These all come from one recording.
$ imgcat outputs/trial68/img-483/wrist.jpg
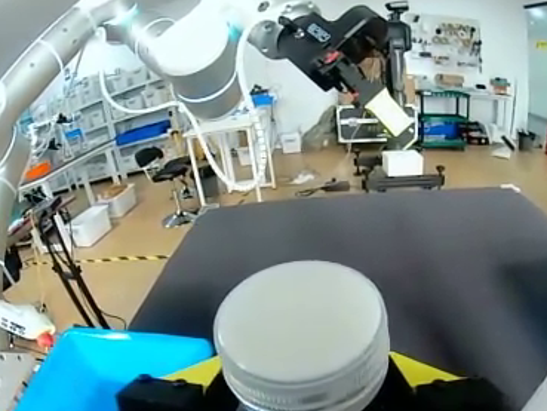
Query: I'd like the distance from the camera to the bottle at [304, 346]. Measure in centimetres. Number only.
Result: 7
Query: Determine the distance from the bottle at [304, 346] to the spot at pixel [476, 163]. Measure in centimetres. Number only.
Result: 351
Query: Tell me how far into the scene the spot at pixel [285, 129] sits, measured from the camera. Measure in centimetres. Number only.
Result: 406
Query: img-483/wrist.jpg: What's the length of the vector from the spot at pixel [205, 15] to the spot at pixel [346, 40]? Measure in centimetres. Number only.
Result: 20
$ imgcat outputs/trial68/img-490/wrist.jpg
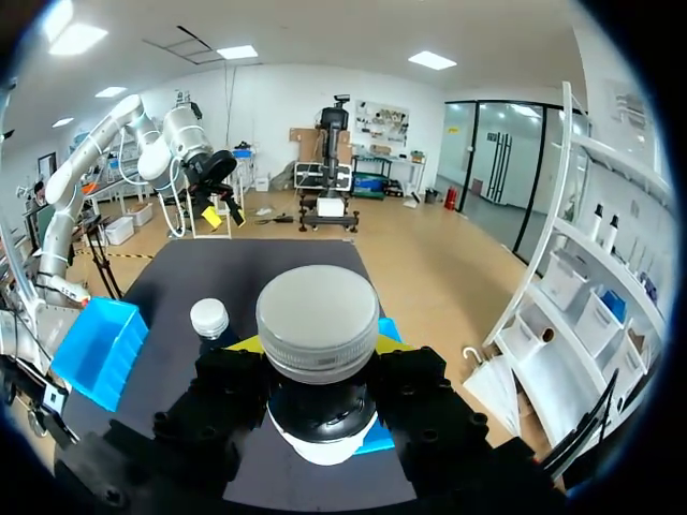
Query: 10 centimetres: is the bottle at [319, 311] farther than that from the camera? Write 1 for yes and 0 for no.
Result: 0
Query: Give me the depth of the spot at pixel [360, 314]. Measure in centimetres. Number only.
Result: 7
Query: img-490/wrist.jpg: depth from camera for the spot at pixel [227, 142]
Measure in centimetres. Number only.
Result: 354
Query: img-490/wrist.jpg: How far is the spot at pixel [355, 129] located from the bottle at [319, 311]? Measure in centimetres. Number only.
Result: 442
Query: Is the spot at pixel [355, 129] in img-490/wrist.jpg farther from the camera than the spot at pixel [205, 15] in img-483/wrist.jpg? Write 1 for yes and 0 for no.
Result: 1
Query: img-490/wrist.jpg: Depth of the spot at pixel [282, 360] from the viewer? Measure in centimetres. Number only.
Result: 7
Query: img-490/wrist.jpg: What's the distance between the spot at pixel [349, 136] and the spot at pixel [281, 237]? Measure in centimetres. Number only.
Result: 232
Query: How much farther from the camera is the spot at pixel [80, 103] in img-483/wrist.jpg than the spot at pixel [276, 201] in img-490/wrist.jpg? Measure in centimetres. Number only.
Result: 54
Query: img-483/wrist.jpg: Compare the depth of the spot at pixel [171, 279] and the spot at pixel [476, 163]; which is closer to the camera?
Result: spot at pixel [171, 279]
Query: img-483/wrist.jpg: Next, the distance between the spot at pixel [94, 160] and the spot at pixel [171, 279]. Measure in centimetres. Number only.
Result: 459
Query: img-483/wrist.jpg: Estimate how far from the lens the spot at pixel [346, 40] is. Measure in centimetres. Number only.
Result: 30
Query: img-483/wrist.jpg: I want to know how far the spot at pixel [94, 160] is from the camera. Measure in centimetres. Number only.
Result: 414
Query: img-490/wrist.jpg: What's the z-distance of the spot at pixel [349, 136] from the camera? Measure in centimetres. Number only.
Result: 353
